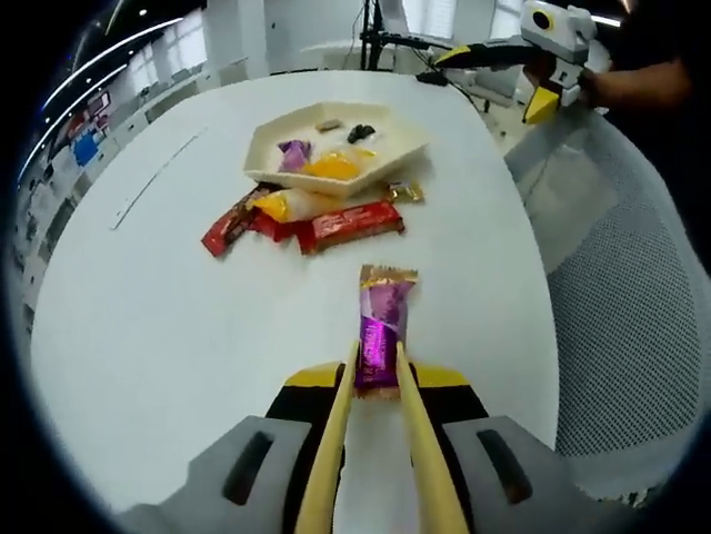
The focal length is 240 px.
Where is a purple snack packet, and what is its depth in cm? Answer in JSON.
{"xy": [386, 286], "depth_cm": 15.8}
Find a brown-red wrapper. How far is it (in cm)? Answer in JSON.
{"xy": [347, 225], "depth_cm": 18.4}
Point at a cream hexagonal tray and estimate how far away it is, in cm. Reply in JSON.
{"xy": [396, 141], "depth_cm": 27.1}
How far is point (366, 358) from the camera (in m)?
0.133
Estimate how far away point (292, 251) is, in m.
0.184
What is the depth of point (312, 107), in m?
0.288
